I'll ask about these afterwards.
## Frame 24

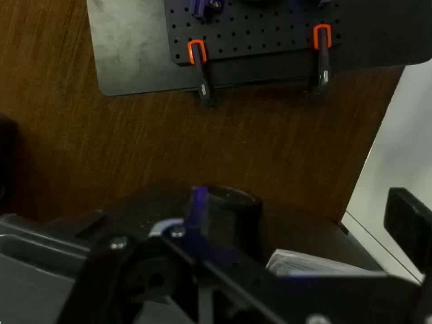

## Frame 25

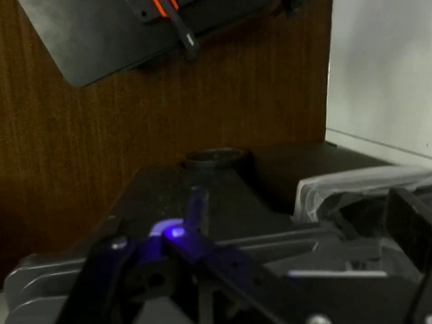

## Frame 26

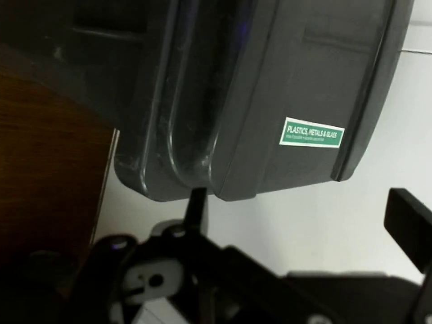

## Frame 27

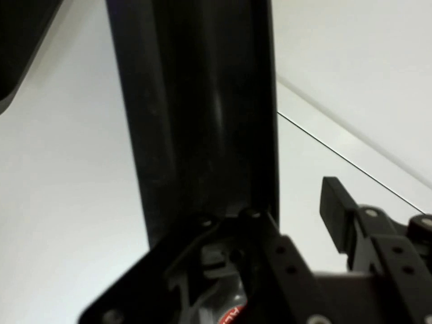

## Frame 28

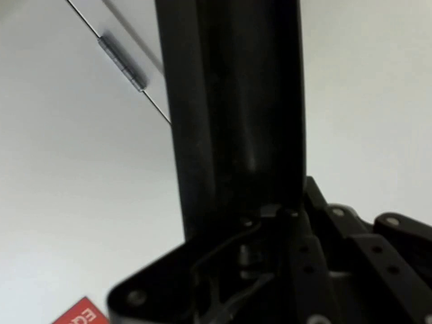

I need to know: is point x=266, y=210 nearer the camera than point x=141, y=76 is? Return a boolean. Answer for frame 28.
true
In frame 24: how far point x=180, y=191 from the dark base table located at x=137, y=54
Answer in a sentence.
The distance is about 87 centimetres.
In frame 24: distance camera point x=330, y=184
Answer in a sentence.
The depth is 155 centimetres.
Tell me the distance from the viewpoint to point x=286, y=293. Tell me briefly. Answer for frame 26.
8 centimetres.
